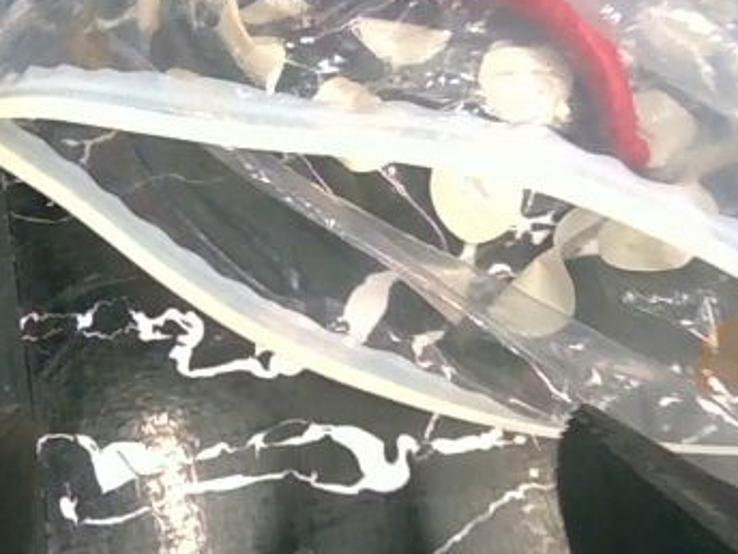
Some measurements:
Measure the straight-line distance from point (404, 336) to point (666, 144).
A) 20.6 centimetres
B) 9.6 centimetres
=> B)
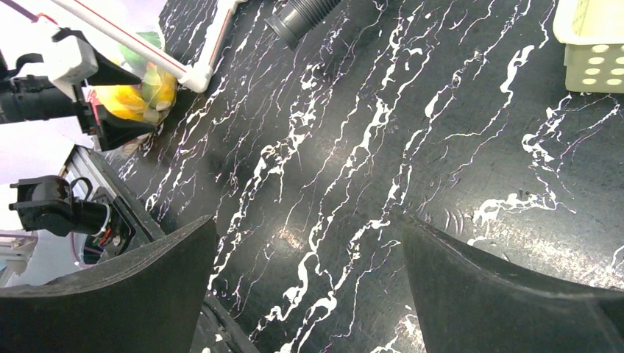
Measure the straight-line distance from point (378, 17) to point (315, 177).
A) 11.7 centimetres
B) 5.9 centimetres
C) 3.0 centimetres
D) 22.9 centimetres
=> D)
